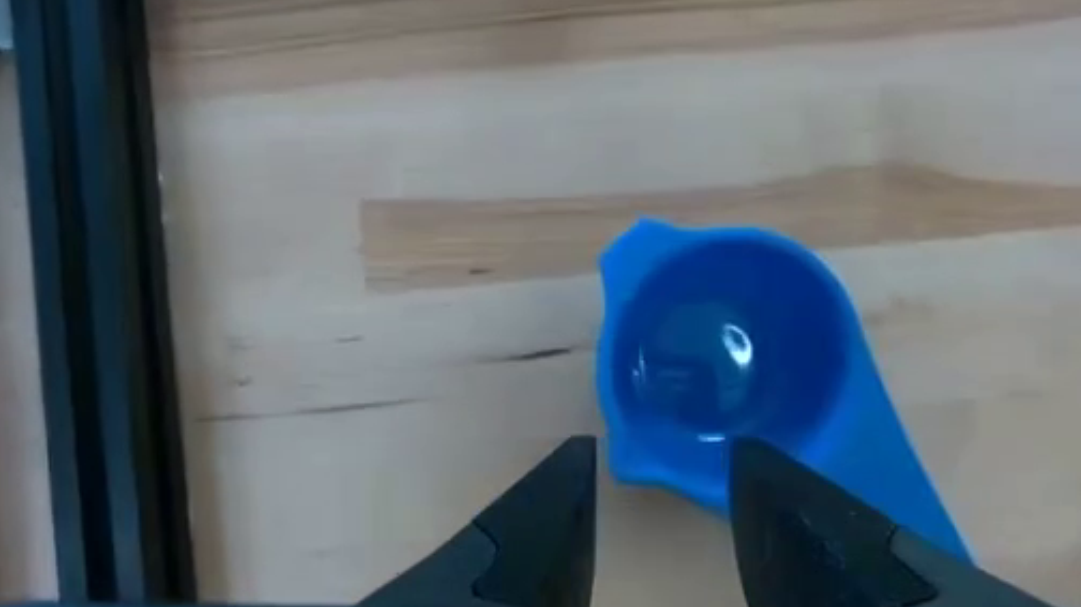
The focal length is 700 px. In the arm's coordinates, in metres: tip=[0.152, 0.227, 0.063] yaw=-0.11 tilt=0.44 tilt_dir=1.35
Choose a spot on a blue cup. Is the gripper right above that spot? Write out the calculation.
Blue cup: pixel (730, 350)
Where the gripper would land: (647, 453)
Error right in the image ≈ 0.022 m
Error up in the image ≈ 0.025 m
Image right, in the arm's axes = (cos(yaw), sin(yaw)) = (cos(-0.11), sin(-0.11)) = (0.994, -0.110)
Image up, in the arm's axes = (-sin(yaw), cos(yaw)) = (0.110, 0.994)
Move = error right * image right + error up * image up = 0.022 * (0.994, -0.110) + 0.025 * (0.110, 0.994) = (0.025, 0.022) m
Target = tip + move = (0.152, 0.227) + (0.025, 0.022) = (0.177, 0.249) m
Distance to move = sqrt(0.025^2 + 0.022^2) = 0.033 m
Lined up (within 0.02 m)? 0.033 >= 0.02, so no
